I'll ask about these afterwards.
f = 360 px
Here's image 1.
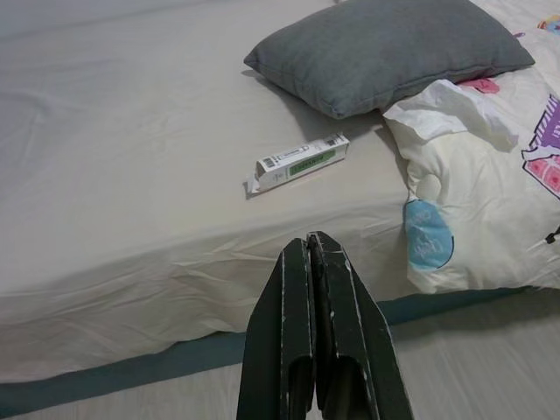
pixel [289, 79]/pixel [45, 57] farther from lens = Pixel [45, 57].
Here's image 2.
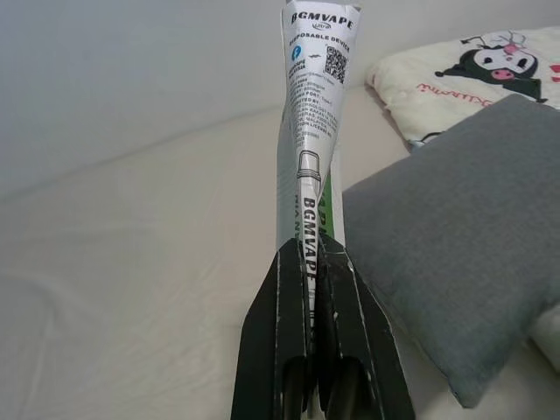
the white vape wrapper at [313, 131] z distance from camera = 11.2 centimetres.
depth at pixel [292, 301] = 7.5 centimetres.
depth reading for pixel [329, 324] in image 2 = 7.3 centimetres.
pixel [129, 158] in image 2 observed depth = 84.4 centimetres.
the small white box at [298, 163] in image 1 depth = 48.3 centimetres.
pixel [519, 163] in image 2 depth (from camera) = 40.3 centimetres.
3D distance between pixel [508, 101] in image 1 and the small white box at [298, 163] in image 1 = 32.9 centimetres.
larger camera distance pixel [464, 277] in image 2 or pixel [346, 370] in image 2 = Pixel [464, 277] in image 2.
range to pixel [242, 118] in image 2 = 87.2 centimetres.
